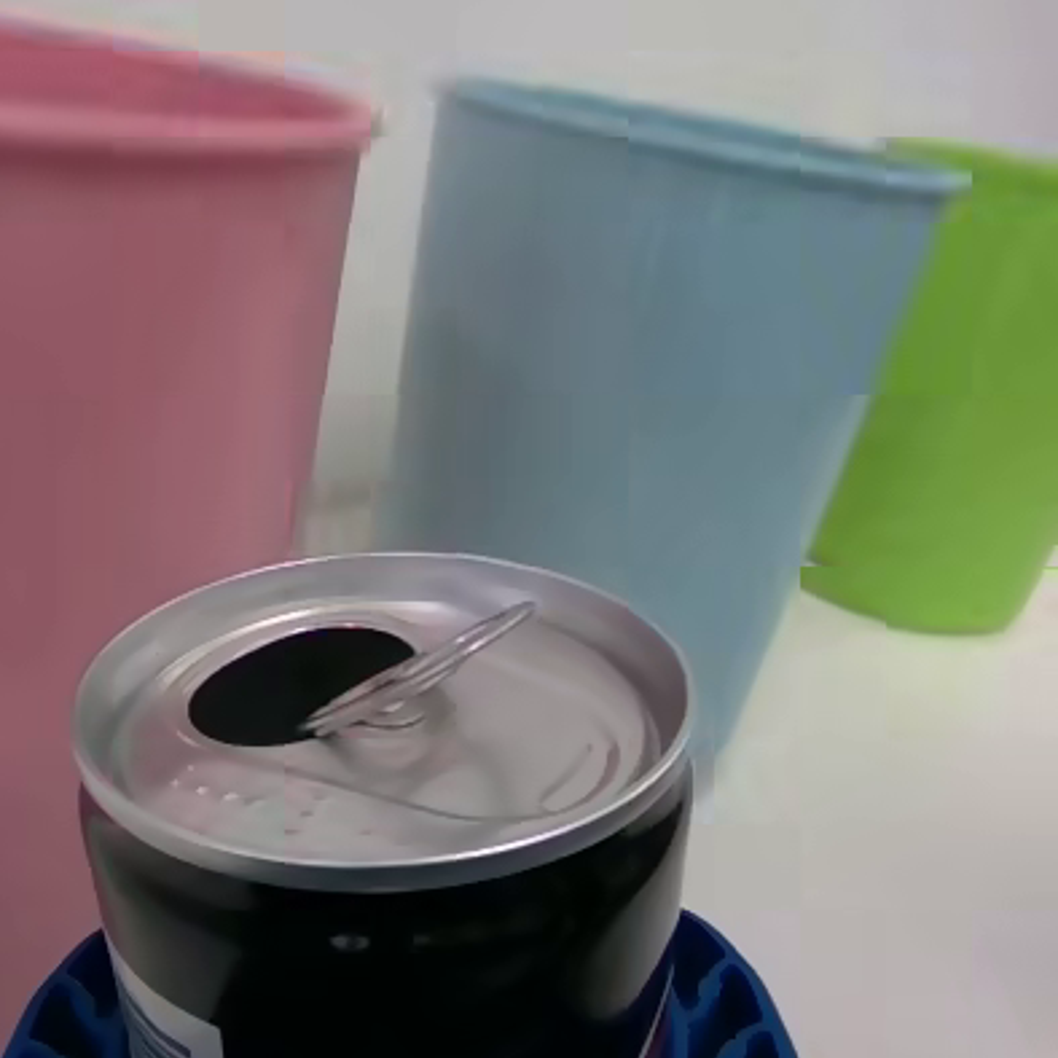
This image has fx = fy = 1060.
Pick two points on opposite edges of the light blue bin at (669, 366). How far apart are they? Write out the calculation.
Actual size ≈ 14.5 cm
Opposite edges: (414, 289), (840, 469)
Size in pixels = √((840 - 414)² + (469 - 289)²) = 462 px
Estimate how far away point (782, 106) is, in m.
0.623
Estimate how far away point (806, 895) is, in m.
0.350
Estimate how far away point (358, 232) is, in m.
0.495
